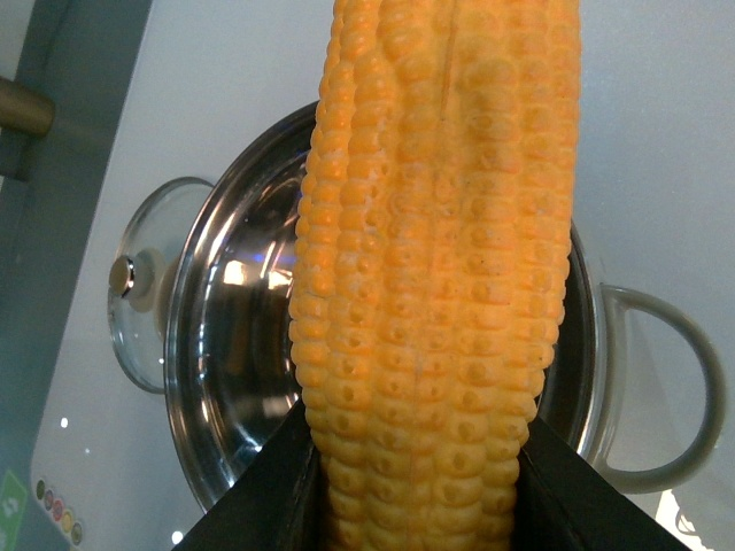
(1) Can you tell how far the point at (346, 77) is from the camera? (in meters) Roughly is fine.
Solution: In this image, the depth of the point at (346, 77) is roughly 0.07 meters.
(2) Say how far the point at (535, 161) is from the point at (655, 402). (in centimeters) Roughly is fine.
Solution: The distance from the point at (535, 161) to the point at (655, 402) is 24 centimeters.
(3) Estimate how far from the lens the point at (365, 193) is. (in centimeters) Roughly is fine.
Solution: From where the picture was taken, the point at (365, 193) is about 7 centimeters away.
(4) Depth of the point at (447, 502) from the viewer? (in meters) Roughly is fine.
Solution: From where the picture was taken, the point at (447, 502) is about 0.07 meters away.
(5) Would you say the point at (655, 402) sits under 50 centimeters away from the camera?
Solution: yes
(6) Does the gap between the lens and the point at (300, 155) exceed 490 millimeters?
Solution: no
